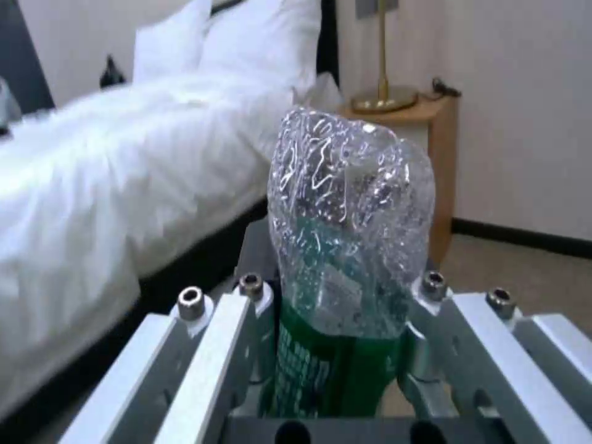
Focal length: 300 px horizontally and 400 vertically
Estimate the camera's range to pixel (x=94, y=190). About 588 mm.
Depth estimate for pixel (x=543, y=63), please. About 945 mm.
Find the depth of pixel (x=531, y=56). About 957 mm.
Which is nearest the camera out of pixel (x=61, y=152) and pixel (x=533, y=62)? Pixel (x=61, y=152).
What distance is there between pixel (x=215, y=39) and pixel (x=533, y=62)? About 1256 mm.
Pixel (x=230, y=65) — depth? About 1290 mm.
